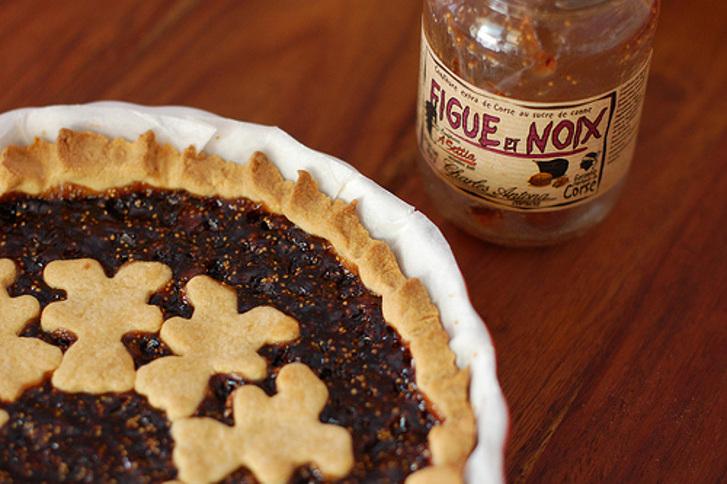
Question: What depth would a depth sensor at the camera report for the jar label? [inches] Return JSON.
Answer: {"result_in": 16.9}

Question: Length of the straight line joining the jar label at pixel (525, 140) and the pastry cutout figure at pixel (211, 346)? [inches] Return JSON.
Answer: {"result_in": 5.0}

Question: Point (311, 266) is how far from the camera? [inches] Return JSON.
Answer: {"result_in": 17.3}

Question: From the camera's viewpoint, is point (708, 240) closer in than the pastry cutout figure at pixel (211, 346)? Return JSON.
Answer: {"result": false}

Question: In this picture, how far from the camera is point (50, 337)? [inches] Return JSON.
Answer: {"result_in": 16.3}

